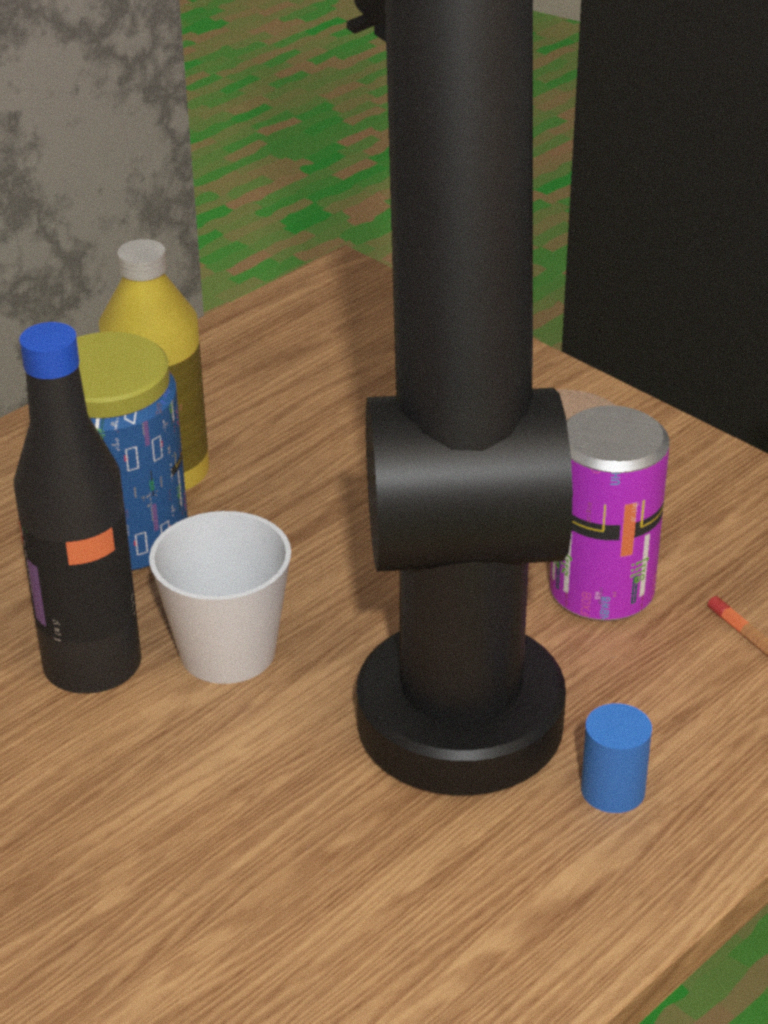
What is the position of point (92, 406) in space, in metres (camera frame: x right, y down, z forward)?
(-0.175, -0.063, 1.150)

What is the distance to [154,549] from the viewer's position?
3.698 ft

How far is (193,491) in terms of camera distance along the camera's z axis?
1.299 m

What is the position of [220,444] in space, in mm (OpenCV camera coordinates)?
(-114, -47, 1342)

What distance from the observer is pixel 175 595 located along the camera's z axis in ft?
3.606

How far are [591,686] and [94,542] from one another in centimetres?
30.6

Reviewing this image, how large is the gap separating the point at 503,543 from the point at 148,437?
11.32 inches

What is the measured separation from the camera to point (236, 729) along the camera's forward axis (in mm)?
1115

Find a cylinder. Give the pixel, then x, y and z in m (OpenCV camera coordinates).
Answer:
[616, 757], at (0.125, 0.132, 1.034)

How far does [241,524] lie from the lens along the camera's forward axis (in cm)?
115.5

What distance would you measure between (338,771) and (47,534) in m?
0.211

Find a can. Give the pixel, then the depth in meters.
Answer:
(613,513), 1.132 meters

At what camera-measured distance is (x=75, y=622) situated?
110.6 centimetres

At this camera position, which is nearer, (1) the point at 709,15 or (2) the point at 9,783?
(2) the point at 9,783

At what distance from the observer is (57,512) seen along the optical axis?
1058 mm

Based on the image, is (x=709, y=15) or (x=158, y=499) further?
(x=709, y=15)

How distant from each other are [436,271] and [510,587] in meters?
0.185

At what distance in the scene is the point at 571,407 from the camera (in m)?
1.367
